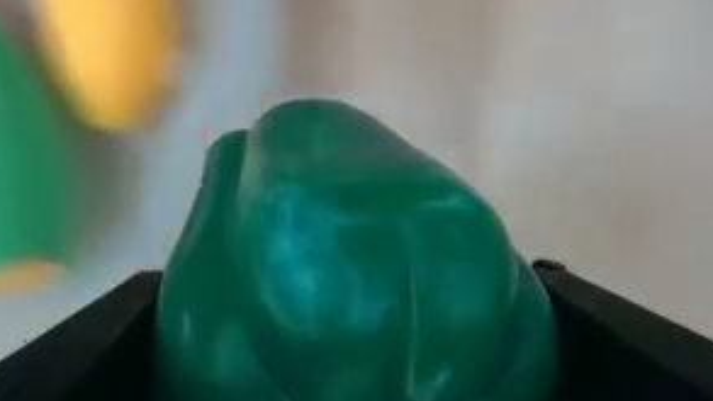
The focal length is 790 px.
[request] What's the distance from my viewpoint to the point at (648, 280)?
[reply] 8.3 inches
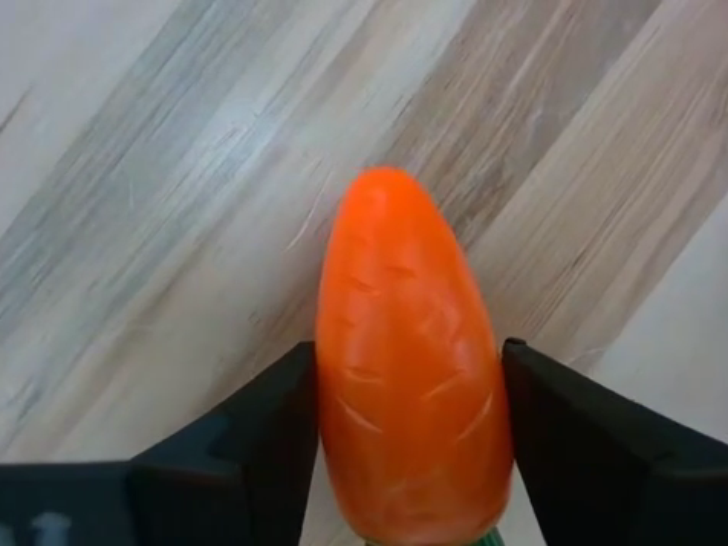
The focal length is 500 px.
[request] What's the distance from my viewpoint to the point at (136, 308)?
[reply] 4.6 inches
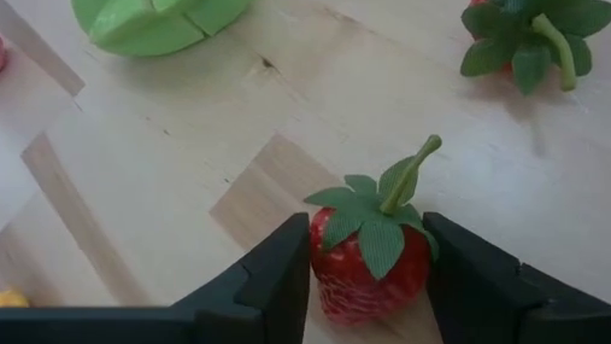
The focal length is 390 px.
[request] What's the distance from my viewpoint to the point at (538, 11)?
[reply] 3.9 inches
